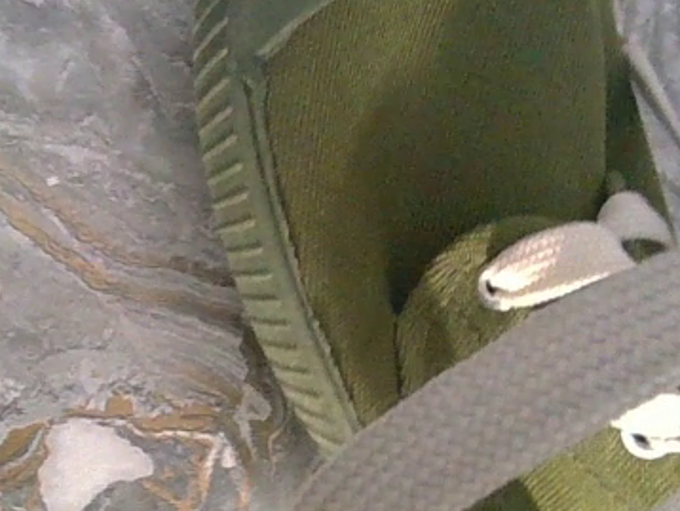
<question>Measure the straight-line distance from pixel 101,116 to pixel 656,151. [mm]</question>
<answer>Close to 171 mm.</answer>
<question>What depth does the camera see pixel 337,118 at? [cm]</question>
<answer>Maybe 13.0 cm.</answer>
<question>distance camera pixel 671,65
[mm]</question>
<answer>The depth is 243 mm.</answer>
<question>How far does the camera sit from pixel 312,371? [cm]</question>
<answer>Estimated at 13.4 cm.</answer>
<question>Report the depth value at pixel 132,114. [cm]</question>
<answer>I'd say 14.3 cm.</answer>
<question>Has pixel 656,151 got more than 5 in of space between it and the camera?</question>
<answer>yes</answer>
